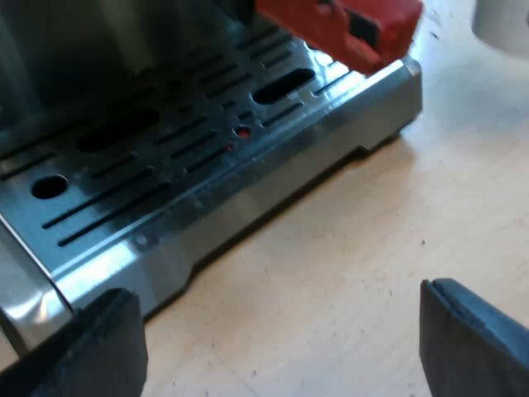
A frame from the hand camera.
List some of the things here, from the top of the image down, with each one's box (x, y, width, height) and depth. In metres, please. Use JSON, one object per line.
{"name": "red plastic object", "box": [255, 0, 168, 74], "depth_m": 0.129}
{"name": "stainless steel espresso machine", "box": [0, 0, 422, 354], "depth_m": 0.305}

